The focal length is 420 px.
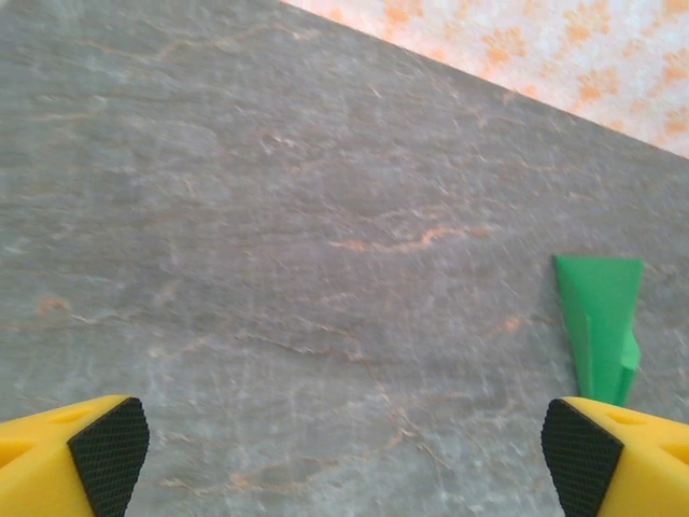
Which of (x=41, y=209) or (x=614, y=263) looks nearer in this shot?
(x=41, y=209)

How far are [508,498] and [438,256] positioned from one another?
208 mm

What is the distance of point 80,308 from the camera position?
302 millimetres

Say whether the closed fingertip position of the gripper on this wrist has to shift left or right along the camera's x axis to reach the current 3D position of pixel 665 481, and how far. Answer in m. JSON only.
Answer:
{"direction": "right", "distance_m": 0.045}

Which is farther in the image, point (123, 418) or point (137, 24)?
point (137, 24)

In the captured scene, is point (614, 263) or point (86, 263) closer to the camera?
point (86, 263)

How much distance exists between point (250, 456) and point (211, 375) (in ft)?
0.204

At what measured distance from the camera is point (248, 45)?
1.545 feet

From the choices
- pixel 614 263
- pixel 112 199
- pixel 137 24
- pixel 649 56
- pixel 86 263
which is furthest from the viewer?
pixel 649 56

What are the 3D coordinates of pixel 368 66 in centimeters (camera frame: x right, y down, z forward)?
(3.6, -23.4, 51.1)

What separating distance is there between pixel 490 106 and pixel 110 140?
44.1cm

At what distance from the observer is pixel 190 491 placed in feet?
0.890

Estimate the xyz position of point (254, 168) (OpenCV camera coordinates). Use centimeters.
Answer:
(-8.0, -8.6, 39.8)

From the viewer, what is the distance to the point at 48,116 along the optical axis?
36.5 centimetres

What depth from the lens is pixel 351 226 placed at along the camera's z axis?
1.304ft

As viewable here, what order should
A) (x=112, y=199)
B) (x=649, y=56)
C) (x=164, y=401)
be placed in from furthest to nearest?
(x=649, y=56), (x=112, y=199), (x=164, y=401)

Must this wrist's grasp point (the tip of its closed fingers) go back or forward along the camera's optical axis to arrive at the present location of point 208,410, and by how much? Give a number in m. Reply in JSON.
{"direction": "forward", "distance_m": 0.202}

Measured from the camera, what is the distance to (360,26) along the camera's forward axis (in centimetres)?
54.0

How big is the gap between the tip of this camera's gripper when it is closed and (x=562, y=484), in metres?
0.047

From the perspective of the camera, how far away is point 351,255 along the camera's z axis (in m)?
0.383

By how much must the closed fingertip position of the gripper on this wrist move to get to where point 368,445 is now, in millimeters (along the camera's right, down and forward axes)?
(21, 104, 220)

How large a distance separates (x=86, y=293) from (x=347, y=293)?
0.200 metres

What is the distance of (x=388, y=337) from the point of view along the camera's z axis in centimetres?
35.7

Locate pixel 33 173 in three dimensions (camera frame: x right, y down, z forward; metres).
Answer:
(-0.246, -0.069, 0.338)

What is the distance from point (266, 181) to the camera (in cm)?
39.5

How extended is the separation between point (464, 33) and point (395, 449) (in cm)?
49.5

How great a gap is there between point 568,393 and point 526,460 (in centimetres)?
7.9
